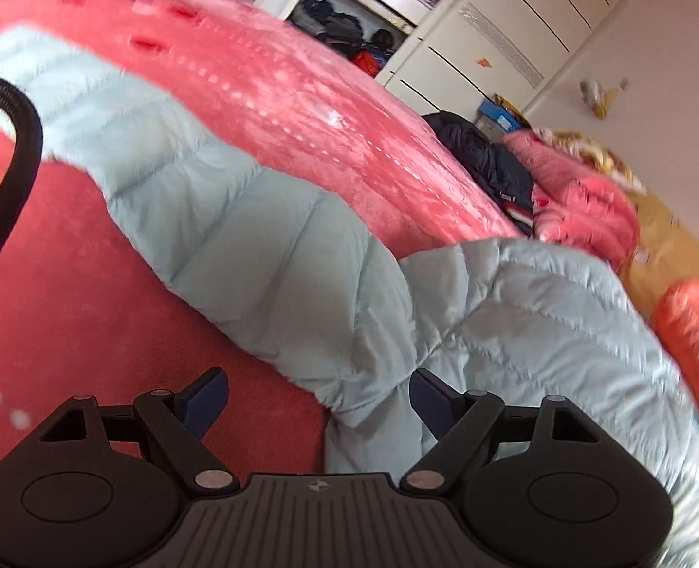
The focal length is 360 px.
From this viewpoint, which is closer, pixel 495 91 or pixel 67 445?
pixel 67 445

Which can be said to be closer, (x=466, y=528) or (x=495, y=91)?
(x=466, y=528)

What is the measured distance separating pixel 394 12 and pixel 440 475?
7.849 feet

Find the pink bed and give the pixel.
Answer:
(75, 295)

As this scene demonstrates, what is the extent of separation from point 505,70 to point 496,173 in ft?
4.600

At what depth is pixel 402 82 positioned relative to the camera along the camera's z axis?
6.404 feet

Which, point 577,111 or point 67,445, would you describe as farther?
point 577,111

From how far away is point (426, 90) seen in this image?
6.479 feet

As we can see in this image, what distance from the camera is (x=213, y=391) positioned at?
119 millimetres

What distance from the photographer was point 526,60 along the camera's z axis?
1.759 meters

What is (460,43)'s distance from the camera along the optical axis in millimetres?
1754

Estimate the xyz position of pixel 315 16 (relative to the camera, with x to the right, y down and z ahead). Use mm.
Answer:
(-181, -1675, 1800)

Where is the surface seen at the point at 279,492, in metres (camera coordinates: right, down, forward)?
(-0.012, 0.037, 0.056)

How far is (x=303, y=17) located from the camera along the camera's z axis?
1791mm

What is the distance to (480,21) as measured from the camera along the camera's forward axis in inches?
64.55

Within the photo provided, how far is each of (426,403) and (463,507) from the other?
0.073 m

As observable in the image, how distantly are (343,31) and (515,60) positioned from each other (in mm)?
1090

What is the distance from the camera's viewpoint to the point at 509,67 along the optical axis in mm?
1810
